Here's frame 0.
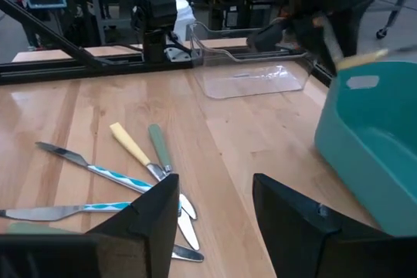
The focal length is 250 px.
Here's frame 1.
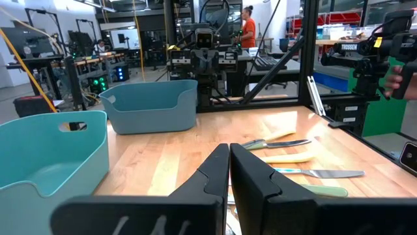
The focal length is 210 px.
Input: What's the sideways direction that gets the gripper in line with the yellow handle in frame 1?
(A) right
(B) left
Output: A
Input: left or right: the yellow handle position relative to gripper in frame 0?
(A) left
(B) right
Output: A
